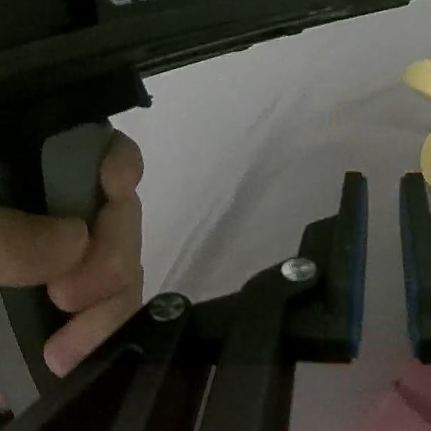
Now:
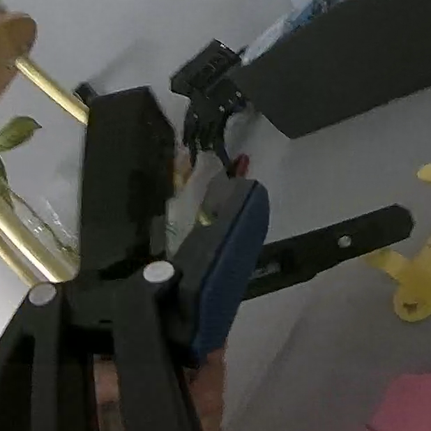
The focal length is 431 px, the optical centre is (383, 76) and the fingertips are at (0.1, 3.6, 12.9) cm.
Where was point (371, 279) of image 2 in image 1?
[375, 120]
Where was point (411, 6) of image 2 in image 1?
out of view
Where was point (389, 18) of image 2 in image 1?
out of view
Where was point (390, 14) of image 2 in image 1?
out of view
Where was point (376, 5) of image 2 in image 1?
out of view
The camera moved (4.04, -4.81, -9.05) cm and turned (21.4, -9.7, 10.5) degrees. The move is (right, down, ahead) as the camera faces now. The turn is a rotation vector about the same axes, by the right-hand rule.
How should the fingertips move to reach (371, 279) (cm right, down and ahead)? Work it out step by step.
Same point in image 1: (375, 120)
Lens distortion: large, but it mostly cancels out here
With the camera's turn undone = (375, 120) rotated by (-21.4, 9.7, -10.5) degrees = (478, 293)
Disparity in x = 478 - 371 = 107 px
Pixels from centre = 478 - 383 = 95 px
Depth = (focal length * move right - pixels from centre * move ahead) / disparity = (431 * 4.04 - 95 * (-9.05)) / 107 = (1741.24 - (-859.75)) / 107 = 2600.99 / 107 = 24.3 cm
Right of the camera: about -0.7 cm
Down from the camera: about 12.5 cm
Offset = (right, down, depth) - fingertips = (-0.7, 12.5, 24.3) - (0.1, 3.6, 12.9) = (-0.8, 8.9, 11.4) cm
Between the fingers? no
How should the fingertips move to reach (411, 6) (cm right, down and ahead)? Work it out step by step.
Same point in image 1: out of view, so can't triangulate
Estimated depth: about 35.1 cm
Right of the camera = (x - centre x) * depth / focal length = (411 - 383) * 35.1 / 431 = 2.3 cm
Down from the camera = (y - centre y) * depth / focal length = (6 - 76) * 35.1 / 431 = -5.7 cm
Offset = (right, down, depth) - fingertips = (2.3, -5.7, 35.1) - (0.1, 3.6, 12.9) = (2.2, -9.3, 22.2) cm
Between the fingers? no
